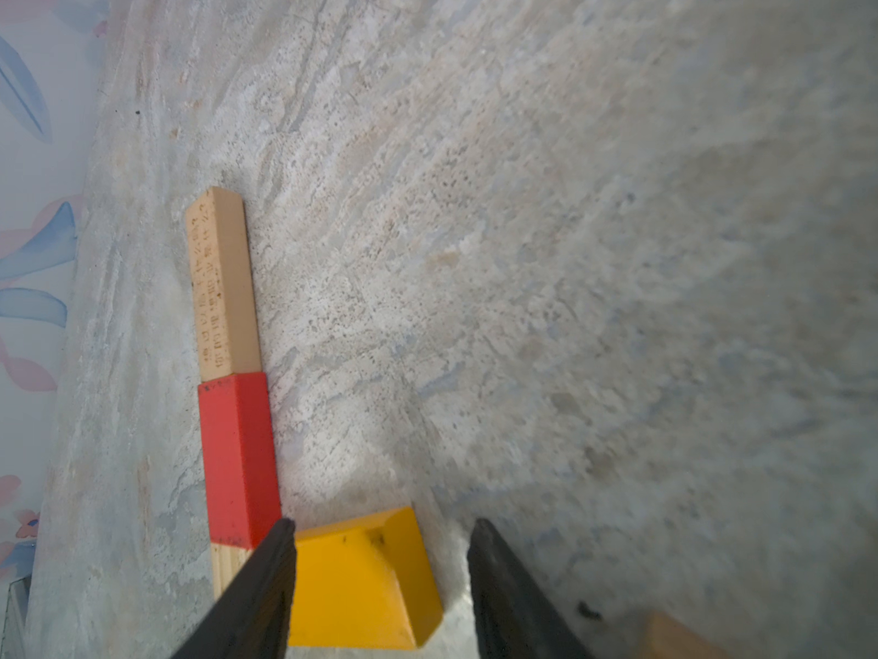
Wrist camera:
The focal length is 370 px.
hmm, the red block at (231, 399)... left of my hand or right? left
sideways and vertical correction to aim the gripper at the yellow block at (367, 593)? 0.6 cm left, 1.8 cm down
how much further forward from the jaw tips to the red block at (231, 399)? 5.4 cm
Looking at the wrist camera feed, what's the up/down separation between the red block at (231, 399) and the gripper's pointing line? 0.1 cm up
